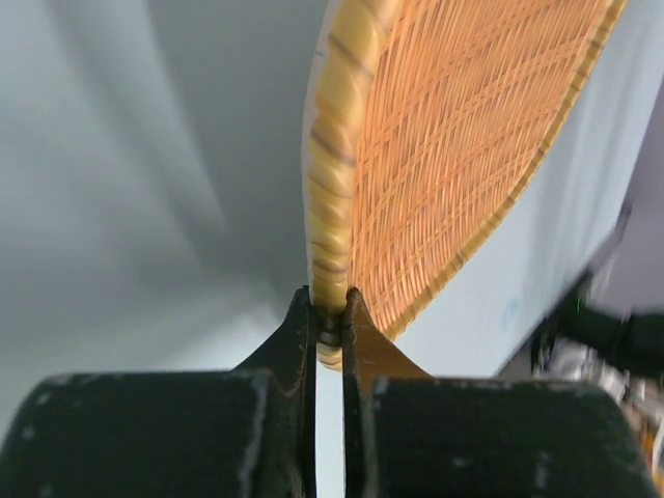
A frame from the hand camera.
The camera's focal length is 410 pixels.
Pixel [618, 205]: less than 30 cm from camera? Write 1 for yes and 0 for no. 0
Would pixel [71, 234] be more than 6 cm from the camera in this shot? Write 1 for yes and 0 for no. 1
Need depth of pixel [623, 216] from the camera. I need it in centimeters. 72.9 cm.
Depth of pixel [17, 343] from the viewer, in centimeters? 9.6 cm.
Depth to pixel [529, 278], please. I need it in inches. 15.3 in.
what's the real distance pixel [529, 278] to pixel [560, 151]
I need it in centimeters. 12.3 cm.
